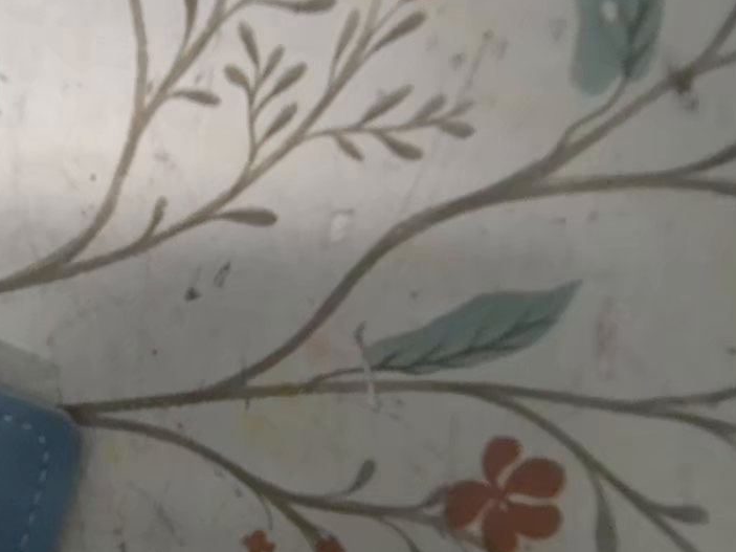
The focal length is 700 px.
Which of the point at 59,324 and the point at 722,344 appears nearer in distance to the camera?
the point at 59,324

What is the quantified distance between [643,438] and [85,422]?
0.254 ft

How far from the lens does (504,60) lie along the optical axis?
104mm

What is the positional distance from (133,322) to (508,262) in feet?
0.170

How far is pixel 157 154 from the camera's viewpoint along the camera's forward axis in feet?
0.307

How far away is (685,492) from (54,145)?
0.098 m

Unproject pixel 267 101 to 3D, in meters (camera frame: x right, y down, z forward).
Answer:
(-0.014, -0.022, 0.097)

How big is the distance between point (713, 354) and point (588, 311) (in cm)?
1.8

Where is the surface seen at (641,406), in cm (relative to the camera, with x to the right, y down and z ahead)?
(3.6, 1.7, 10.8)

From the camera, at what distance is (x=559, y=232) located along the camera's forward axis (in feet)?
0.346

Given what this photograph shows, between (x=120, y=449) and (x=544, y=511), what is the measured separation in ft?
0.196

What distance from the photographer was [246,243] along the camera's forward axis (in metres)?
0.096

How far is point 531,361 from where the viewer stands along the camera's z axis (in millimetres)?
105

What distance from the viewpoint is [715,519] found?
11.0 cm

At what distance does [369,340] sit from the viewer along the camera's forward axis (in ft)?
0.327

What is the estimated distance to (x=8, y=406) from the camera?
0.286ft

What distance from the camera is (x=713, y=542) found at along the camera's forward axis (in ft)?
0.361

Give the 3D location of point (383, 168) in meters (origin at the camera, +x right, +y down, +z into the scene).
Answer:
(0.001, -0.013, 0.100)

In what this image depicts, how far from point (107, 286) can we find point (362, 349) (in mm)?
36
